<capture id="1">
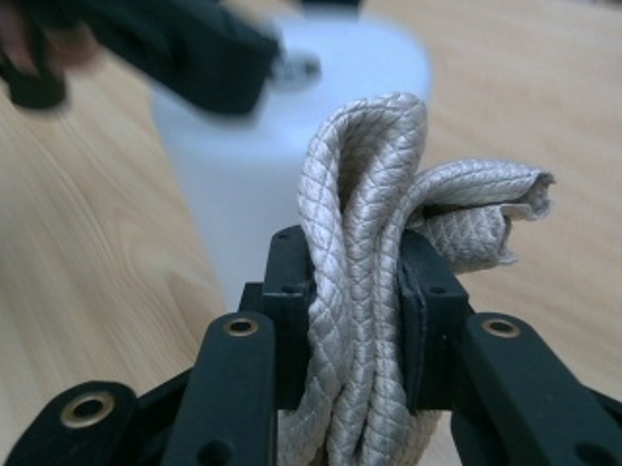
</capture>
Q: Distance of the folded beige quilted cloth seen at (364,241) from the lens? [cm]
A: 8.5
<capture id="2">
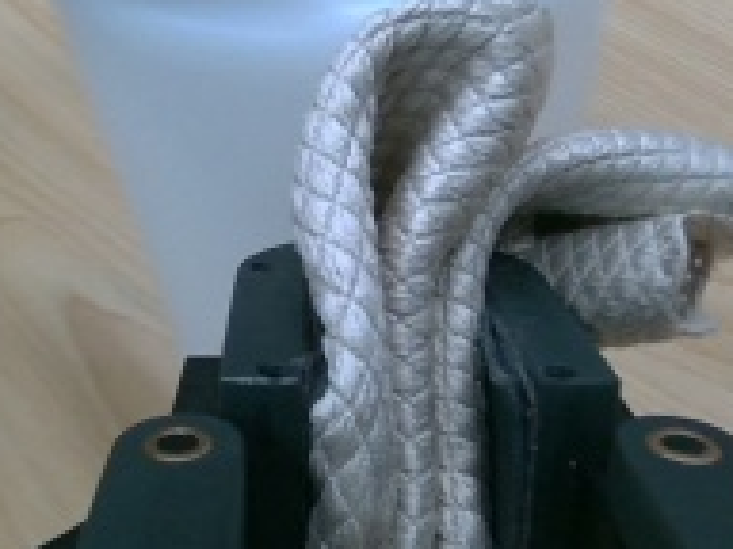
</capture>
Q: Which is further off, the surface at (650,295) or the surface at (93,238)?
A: surface at (93,238)
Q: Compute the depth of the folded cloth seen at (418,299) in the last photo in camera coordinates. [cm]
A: 8.6
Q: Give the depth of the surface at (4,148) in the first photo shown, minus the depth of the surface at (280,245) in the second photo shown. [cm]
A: 23.4
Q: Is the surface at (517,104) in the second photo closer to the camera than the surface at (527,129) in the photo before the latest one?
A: yes
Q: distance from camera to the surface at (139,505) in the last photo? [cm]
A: 6.0
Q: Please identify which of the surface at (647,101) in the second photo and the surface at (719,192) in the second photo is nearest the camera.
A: surface at (719,192) in the second photo
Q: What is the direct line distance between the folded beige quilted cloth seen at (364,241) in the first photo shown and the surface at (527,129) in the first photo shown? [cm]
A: 25.3
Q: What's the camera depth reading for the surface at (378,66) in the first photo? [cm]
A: 11.7
